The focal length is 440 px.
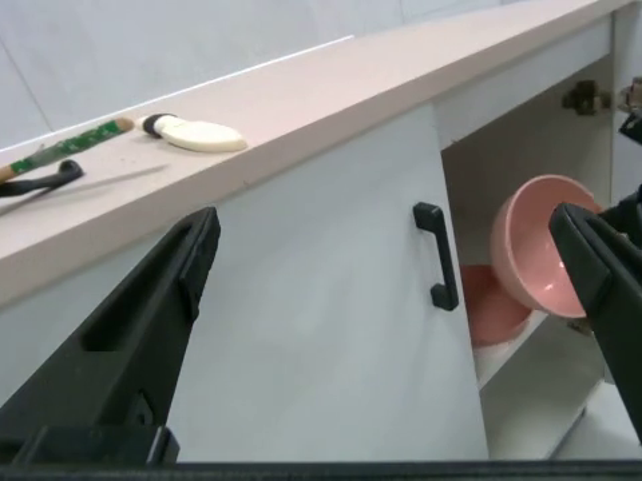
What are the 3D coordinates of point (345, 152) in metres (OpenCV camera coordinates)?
(0.018, -0.059, 0.295)

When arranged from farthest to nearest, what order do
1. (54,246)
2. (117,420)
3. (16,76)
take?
(16,76) > (54,246) > (117,420)

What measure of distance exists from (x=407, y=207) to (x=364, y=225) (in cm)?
4.8

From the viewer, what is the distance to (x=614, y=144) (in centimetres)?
59.0

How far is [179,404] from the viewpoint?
255 mm

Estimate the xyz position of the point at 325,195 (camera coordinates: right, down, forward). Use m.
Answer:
(0.004, -0.029, 0.291)

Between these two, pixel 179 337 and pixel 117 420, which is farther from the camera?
pixel 179 337

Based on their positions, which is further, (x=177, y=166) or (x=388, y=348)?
(x=388, y=348)

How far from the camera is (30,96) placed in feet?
2.320

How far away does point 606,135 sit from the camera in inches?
23.25

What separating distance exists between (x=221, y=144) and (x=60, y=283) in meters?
0.105

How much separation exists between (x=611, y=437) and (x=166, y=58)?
109.1 cm

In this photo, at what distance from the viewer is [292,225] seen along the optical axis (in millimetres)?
279

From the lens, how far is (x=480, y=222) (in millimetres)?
828

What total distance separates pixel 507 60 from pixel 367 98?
0.552 ft

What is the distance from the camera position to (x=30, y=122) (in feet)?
2.340

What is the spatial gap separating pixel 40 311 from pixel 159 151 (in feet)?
0.448

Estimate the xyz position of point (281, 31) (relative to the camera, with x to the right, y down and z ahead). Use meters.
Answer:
(-0.079, -0.434, 0.926)

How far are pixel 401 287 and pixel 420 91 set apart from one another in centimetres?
15.4

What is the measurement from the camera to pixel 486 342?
545 mm

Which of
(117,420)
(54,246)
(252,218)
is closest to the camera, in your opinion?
(117,420)

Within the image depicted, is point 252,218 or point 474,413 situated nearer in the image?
point 252,218

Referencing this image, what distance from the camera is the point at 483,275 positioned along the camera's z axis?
0.646 m
